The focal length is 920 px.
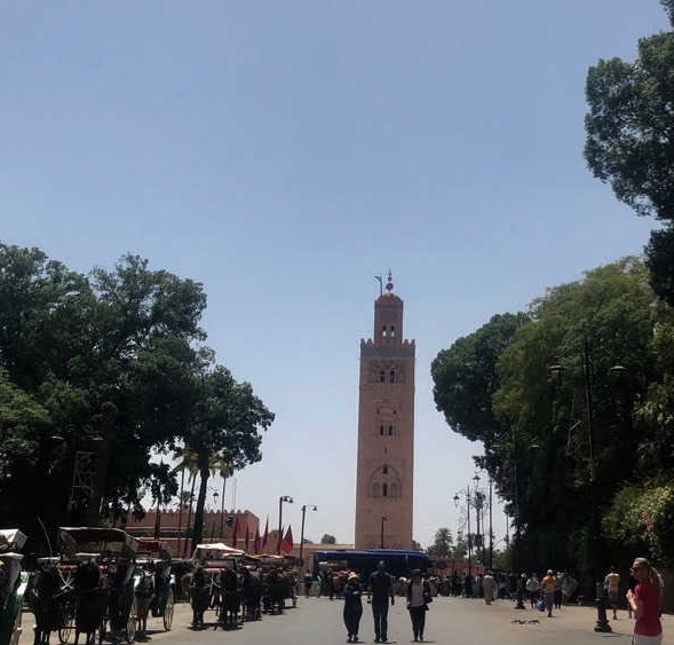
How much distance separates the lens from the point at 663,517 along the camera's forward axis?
30.3 m

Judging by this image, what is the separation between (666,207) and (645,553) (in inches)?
610

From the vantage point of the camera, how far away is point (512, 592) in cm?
5300

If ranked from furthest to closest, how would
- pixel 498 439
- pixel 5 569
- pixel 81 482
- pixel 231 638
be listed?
pixel 498 439 → pixel 81 482 → pixel 231 638 → pixel 5 569

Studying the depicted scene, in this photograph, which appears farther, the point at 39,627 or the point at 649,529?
the point at 649,529

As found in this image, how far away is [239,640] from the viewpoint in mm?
21433

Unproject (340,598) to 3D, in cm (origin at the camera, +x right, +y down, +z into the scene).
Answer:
(25, 1656, 5545)

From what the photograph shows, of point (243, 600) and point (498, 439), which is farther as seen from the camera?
point (498, 439)

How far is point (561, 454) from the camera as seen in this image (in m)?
44.2

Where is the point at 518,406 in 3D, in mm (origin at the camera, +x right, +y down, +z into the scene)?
(9700, 4450, 48319)

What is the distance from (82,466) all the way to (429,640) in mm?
24510

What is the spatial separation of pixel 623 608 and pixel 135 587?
74.9 feet

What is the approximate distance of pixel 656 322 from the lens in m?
37.2

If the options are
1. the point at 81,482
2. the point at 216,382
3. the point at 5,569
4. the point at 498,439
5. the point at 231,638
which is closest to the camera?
the point at 5,569

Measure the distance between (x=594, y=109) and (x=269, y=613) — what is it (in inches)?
880

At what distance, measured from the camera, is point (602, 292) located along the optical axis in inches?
1788

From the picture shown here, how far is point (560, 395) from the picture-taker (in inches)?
1720

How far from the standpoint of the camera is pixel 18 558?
1490cm

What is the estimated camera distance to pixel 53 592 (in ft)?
54.4

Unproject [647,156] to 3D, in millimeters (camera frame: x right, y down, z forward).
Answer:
(8193, -4384, 23637)

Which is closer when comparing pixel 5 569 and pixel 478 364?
pixel 5 569

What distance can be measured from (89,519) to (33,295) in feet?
50.5

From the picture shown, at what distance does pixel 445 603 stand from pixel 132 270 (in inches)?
982
